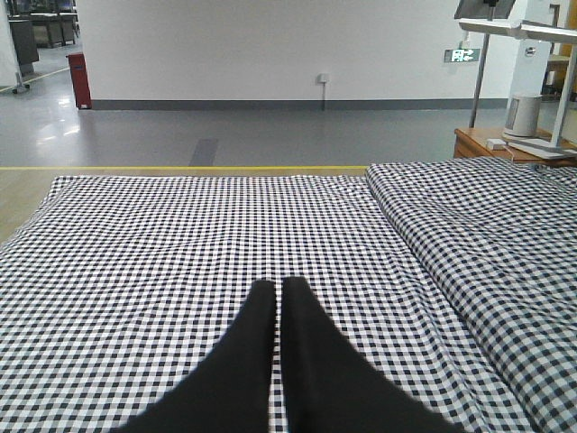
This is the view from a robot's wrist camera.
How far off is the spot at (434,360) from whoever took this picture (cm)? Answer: It's 73.5 cm away.
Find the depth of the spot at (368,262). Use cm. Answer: The spot at (368,262) sits about 101.7 cm away.
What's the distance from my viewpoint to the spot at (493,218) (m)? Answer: It's 1.080 m away.
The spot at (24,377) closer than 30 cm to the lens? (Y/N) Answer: N
